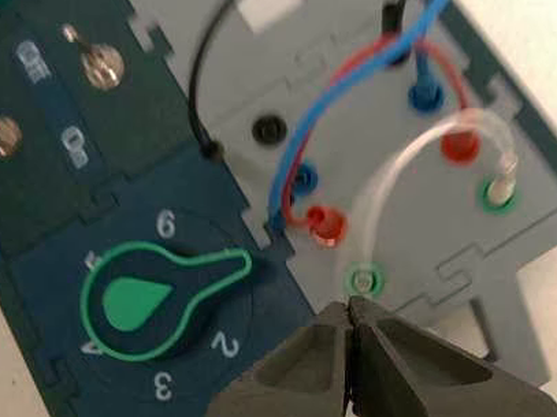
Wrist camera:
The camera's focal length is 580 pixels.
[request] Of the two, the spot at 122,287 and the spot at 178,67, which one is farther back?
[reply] spot at 178,67
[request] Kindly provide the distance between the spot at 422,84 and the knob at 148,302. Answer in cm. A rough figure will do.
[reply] 13
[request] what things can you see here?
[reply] there's a board with interlocking grey, blue and dark green panels, a numbered dial with a green outline, metal switch parts, colored sockets and several wires.
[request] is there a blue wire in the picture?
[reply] yes, a blue wire curves across the grey panel.
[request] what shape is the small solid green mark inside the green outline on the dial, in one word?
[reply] teardrop
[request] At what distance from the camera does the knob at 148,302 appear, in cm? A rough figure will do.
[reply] 21
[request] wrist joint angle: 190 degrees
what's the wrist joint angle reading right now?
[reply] 190 degrees
